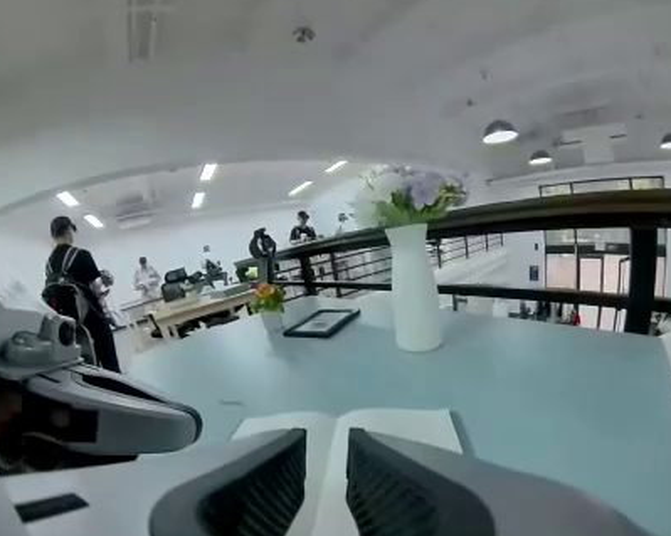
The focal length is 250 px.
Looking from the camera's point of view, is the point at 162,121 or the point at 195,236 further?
the point at 195,236

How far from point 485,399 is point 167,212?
6.10 m

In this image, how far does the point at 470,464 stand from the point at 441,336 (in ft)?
1.47

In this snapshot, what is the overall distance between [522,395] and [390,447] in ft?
1.03

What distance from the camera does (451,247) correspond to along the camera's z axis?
4528mm

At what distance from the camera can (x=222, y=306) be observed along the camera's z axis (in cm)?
182.7

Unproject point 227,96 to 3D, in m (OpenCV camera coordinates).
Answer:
(-1.115, -1.855, 2.377)

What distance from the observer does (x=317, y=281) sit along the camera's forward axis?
140.6 cm

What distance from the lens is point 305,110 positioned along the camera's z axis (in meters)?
2.83

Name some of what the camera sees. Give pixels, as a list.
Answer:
- notebook (382,430)

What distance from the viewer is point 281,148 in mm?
2799

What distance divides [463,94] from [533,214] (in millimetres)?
3754

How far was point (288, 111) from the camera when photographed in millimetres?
2741

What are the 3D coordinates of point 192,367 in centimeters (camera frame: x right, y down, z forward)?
(-36.8, 24.5, 56.2)

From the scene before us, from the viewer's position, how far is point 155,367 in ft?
1.96

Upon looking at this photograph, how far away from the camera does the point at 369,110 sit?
3.25 meters

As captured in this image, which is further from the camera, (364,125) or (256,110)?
(364,125)

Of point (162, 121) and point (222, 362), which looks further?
point (162, 121)
